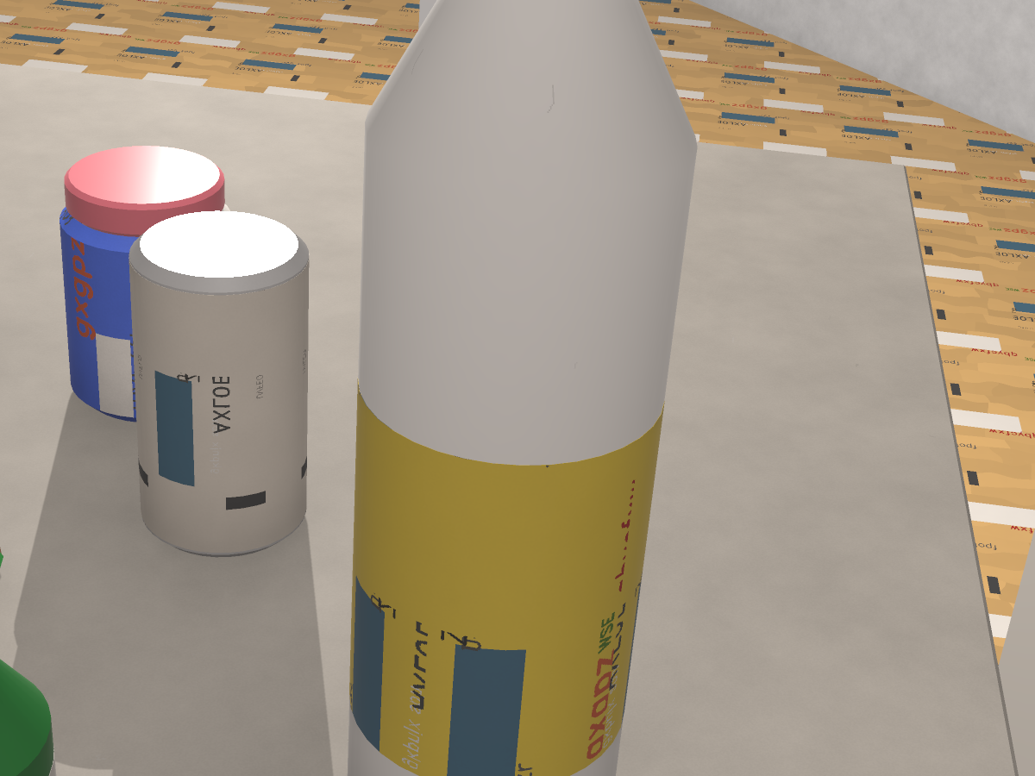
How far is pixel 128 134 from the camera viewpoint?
3.413ft

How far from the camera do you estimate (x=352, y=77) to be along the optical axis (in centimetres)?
385.4

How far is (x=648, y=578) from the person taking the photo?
0.678m

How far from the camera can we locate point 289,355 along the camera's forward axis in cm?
63.8

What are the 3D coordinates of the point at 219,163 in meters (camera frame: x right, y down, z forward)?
(-0.176, -0.133, 1.011)

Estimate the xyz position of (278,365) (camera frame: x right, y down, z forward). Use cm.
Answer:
(-8.9, -0.8, 63.5)

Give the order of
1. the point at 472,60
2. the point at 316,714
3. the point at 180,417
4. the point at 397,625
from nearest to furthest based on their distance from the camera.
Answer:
the point at 472,60 < the point at 397,625 < the point at 316,714 < the point at 180,417

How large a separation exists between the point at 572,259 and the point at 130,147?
1.248ft

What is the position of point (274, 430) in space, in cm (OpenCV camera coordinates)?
(-9.2, 1.6, 64.8)

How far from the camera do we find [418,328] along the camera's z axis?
1.453 feet

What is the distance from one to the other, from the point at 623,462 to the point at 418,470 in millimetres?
56

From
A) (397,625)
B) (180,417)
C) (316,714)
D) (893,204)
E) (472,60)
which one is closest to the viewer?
(472,60)

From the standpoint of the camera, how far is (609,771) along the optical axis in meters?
0.539

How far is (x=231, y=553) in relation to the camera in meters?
0.665

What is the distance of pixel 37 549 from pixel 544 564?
0.276 metres

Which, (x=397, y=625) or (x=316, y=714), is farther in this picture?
(x=316, y=714)

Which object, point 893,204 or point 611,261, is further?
point 893,204

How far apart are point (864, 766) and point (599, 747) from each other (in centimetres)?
11.7

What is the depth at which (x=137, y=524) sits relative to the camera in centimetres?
68.5

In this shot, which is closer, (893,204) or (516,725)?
(516,725)

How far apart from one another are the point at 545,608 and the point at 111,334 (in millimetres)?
317

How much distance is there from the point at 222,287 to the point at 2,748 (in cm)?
21.4

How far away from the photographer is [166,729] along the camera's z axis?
582 millimetres
